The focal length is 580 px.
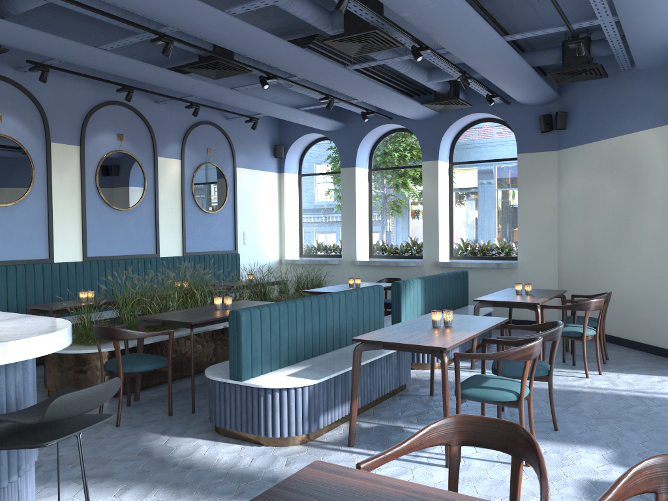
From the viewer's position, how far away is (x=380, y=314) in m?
5.83

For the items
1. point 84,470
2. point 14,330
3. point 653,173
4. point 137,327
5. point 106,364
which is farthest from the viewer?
point 653,173

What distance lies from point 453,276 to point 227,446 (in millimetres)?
4333

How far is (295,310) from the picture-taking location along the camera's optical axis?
460 cm

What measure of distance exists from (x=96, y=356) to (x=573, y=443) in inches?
157

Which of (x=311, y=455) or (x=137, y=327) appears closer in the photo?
(x=311, y=455)

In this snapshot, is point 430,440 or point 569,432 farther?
point 569,432

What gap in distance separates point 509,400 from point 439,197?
6.36 m

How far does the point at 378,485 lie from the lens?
1.67 m

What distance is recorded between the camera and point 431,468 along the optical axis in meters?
3.64

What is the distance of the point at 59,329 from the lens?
7.78ft

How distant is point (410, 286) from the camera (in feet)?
21.1

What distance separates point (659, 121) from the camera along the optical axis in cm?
674

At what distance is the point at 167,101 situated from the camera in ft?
28.4

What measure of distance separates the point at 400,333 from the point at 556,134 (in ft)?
19.0

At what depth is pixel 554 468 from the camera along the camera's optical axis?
3.62 metres

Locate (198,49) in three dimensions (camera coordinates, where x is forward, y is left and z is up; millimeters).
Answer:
(6138, 1436, 2135)

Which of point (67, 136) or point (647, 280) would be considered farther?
point (67, 136)

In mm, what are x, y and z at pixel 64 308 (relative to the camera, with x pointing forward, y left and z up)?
(5959, 2778, -601)

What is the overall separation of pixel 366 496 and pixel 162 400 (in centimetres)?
399

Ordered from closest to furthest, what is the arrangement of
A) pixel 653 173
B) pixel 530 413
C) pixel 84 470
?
pixel 84 470
pixel 530 413
pixel 653 173

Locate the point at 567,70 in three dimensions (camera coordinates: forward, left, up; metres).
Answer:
(6.88, -2.78, 2.14)

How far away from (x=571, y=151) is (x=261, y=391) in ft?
20.8
